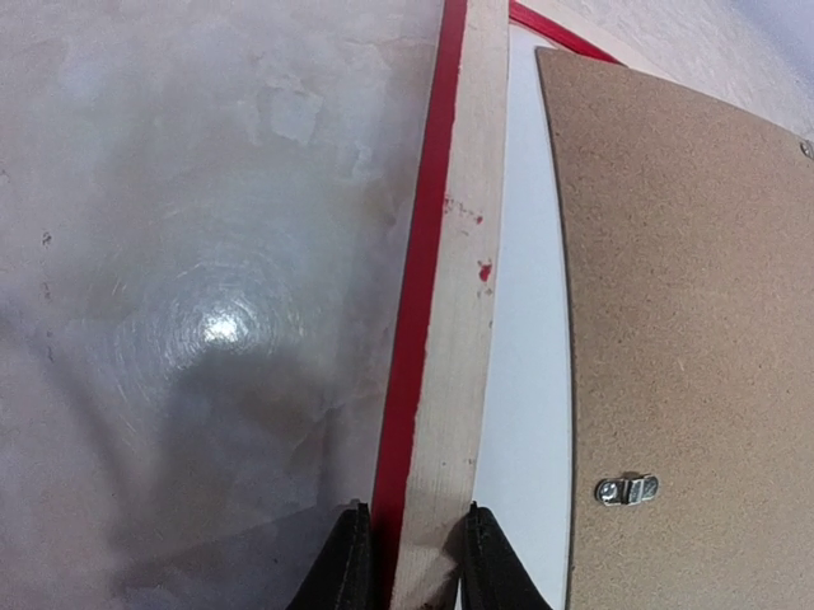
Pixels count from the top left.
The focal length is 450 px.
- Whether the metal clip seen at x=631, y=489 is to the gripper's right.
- yes
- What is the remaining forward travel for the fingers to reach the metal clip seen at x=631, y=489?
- Around 1.5 cm to go.
